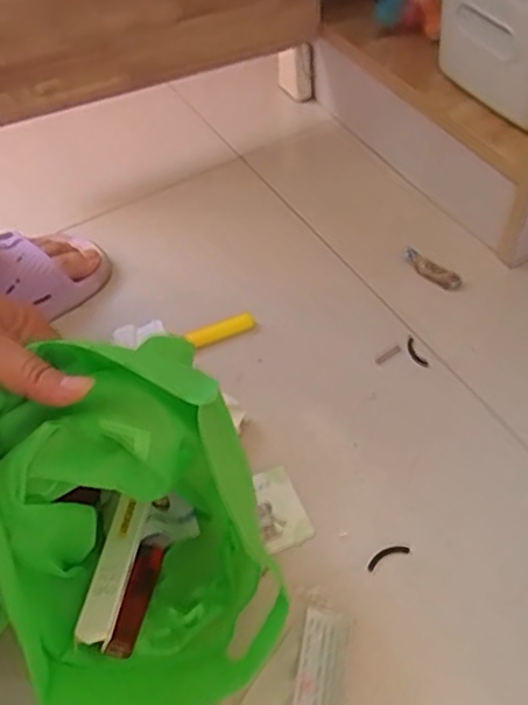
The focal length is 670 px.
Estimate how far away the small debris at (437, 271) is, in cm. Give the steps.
Endpoints: (404, 253), (461, 286)
True size ≈ 5.8 cm
Apparent size = √((461 − 404)² + (286 − 253)²) = 66 px
Distance from the camera = focal length × true size / apparent size = 670 × 5.8 / 66 = 58.9 cm
